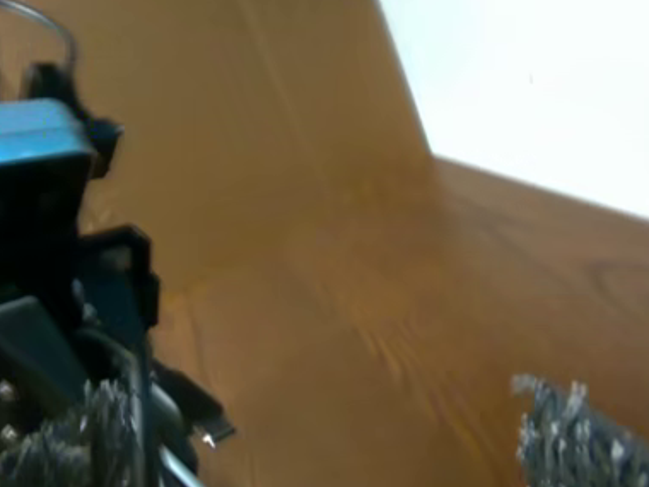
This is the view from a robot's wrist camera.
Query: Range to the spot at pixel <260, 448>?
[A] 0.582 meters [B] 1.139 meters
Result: A
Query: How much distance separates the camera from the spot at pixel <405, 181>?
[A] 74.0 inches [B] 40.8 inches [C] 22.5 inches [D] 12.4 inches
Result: B
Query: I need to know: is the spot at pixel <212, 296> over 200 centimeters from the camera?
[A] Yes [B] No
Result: B
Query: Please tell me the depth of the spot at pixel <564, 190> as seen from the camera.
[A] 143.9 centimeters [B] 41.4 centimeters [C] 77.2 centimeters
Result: C
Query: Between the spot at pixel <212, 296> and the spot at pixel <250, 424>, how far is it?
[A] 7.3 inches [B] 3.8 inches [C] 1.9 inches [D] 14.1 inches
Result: D
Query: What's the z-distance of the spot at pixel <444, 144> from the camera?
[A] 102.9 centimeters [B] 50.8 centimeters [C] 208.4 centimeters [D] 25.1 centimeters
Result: A
